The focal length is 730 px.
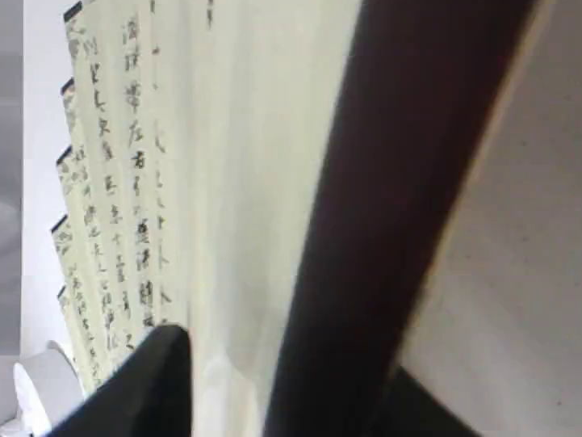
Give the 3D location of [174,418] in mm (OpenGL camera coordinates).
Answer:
(-16, -27, -100)

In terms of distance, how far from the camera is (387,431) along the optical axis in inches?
3.35

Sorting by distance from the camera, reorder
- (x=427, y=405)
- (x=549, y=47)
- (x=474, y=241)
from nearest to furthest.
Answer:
(x=427, y=405)
(x=549, y=47)
(x=474, y=241)

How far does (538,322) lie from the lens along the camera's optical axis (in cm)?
14.7

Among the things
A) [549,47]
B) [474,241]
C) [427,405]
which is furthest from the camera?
[474,241]

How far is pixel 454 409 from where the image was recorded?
175 millimetres

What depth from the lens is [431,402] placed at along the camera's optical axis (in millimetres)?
92

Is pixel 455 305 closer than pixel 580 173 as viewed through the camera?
No

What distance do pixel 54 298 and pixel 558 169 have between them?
491 mm

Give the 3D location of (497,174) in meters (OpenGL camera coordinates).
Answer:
(0.040, 0.009, -0.145)

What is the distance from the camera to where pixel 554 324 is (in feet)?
0.47

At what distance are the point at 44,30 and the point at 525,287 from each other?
32.3cm

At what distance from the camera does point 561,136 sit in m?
0.13

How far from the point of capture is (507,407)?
0.527ft

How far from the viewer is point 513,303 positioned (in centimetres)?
15.1

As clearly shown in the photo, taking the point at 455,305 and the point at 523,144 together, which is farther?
the point at 455,305

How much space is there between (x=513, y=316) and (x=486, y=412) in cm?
2.7

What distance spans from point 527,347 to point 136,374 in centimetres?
8.8

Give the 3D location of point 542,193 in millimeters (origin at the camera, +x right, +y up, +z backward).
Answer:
(46, 5, -137)

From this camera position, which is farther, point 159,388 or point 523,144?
point 523,144

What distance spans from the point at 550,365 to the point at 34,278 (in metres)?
0.53

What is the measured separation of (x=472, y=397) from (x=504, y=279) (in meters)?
0.03

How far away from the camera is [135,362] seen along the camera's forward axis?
3.96 inches
